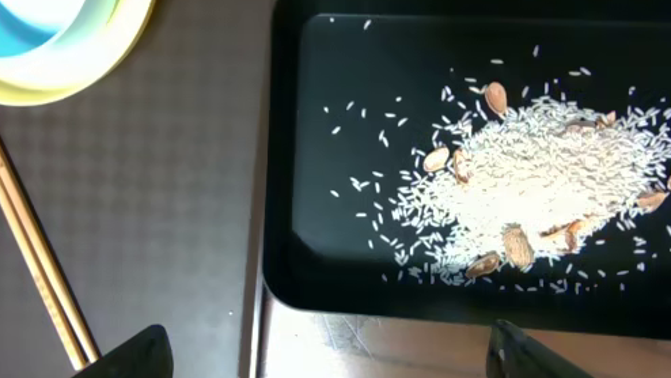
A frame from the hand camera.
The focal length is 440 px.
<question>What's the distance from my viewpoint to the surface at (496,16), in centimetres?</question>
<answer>26.8 cm.</answer>
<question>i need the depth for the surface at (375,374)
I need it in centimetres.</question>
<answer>The surface at (375,374) sits about 29.6 cm away.</answer>
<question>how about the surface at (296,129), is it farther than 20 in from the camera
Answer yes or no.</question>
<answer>no</answer>
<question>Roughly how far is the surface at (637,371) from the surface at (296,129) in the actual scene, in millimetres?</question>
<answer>I get 269 mm.</answer>
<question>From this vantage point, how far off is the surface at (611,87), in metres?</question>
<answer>0.268 m, roughly.</answer>
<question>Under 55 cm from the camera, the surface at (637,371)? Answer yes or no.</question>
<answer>yes</answer>
